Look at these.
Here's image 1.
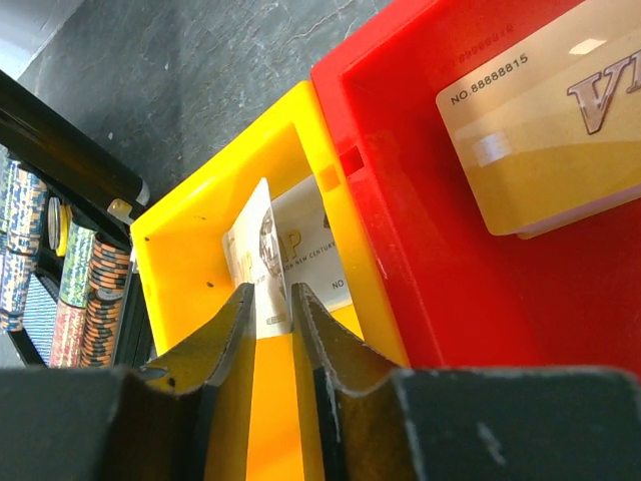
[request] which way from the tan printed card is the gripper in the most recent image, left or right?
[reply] left
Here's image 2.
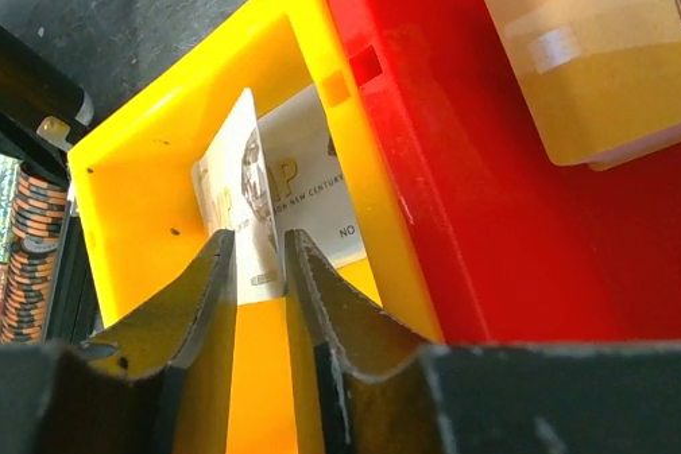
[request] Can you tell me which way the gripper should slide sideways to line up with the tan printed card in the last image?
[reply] right
